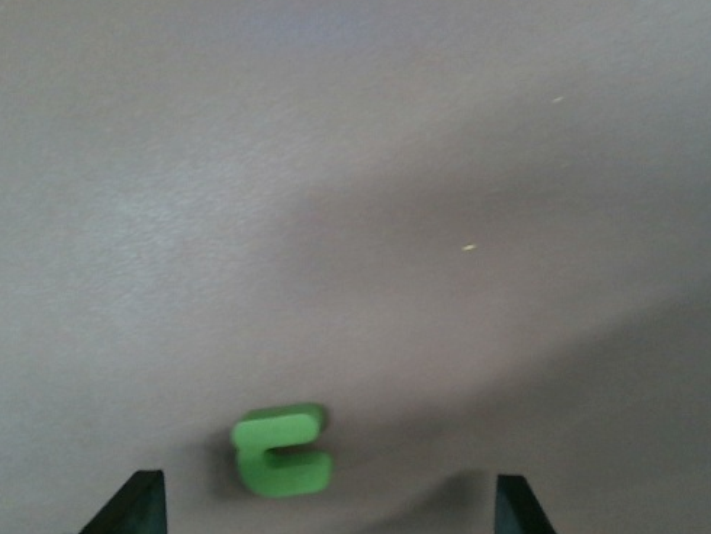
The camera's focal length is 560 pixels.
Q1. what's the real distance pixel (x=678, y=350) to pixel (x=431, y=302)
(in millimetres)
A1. Around 68 mm.

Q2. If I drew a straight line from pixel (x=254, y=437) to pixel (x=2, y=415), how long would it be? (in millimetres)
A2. Around 78 mm.

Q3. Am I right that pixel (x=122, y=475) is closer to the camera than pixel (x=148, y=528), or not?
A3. No.

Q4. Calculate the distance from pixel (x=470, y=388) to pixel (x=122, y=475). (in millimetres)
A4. Around 105 mm.

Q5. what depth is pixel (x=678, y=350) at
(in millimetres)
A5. Around 148 mm.

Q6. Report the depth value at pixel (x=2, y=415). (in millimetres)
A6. Around 166 mm.

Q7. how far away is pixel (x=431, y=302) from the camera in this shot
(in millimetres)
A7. Around 152 mm.

